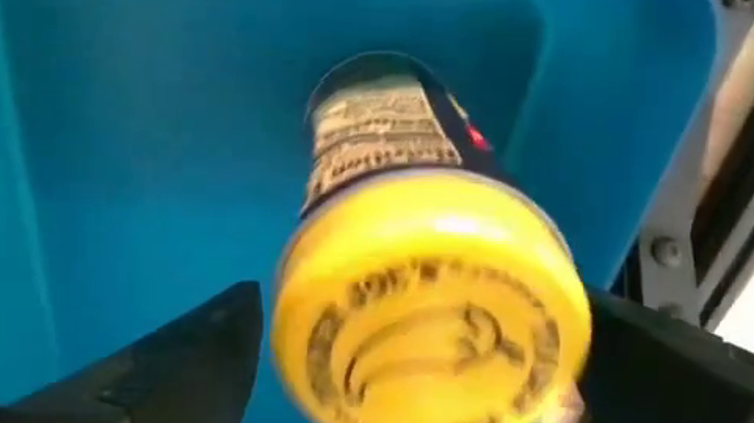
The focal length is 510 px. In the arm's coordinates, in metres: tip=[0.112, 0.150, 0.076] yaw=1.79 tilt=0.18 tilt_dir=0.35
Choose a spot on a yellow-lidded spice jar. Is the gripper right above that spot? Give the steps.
Yellow-lidded spice jar: pixel (428, 329)
Going straight down, the gripper lands at: (415, 302)
Gap right in the image ~ -0.002 m
Gap up in the image ~ 0.021 m (as if seen from straight overhead; perspective puts the point's pixel below the landing spot)
Image right, in the arm's axes = (cos(yaw), sin(yaw)) = (cos(1.79), sin(1.79)) = (-0.217, 0.976)
Image up, in the arm's axes = (-sin(yaw), cos(yaw)) = (-0.976, -0.217)
Move = gap right * image right + gap up * image up = -0.002 * (-0.217, 0.976) + 0.021 * (-0.976, -0.217) = (-0.020, -0.007) m
Goal = tip + move = (0.112, 0.150) + (-0.020, -0.007) = (0.092, 0.143) m
Distance to move = sqrt((-0.020)**2 + (-0.007)**2) = 0.021 m
Lined up (within 0.02 m)? 0.021 >= 0.02, so no
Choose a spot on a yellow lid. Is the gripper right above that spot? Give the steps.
Yellow lid: pixel (328, 354)
Going straight down, the gripper lands at: (415, 302)
Gap right in the image ~ -0.017 m
Gap up in the image ~ 0.017 m (as if seen from straight overhead; perspective puts the point's pixel below the landing spot)
Image right, in the arm's axes = (cos(yaw), sin(yaw)) = (cos(1.79), sin(1.79)) = (-0.217, 0.976)
Image up, in the arm's axes = (-sin(yaw), cos(yaw)) = (-0.976, -0.217)
Move = gap right * image right + gap up * image up = -0.017 * (-0.217, 0.976) + 0.017 * (-0.976, -0.217) = (-0.013, -0.020) m
Goal = tip + move = (0.112, 0.150) + (-0.013, -0.020) = (0.099, 0.130) m
Distance to move = sqrt((-0.013)**2 + (-0.020)**2) = 0.024 m
Lined up (within 0.02 m)? 0.024 >= 0.02, so no
